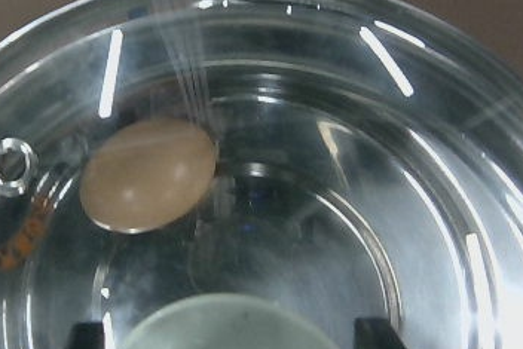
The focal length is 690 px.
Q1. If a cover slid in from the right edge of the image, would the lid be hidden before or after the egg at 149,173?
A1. before

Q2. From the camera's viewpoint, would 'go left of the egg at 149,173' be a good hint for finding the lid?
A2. no

